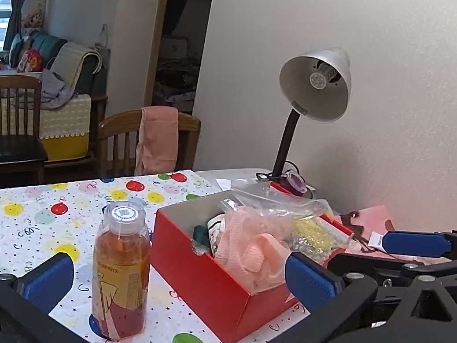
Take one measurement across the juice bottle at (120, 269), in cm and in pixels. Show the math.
Real size ≈ 6.1 cm
Endpoints: (93, 269), (149, 271)
Size in pixels = √((149 - 93)² + (271 - 269)²) = 56 px
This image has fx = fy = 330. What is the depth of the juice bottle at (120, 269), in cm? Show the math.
Depth = focal length × real size / size in pixels = 330 × 6.1 / 56 = 35.9 cm
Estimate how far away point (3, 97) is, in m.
1.647
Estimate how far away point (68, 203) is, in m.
0.652
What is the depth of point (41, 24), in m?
3.879
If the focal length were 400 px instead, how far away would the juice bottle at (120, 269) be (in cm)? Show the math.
Depth = focal length × real size / size in pixels = 400 × 6.1 / 56 = 43.6 cm
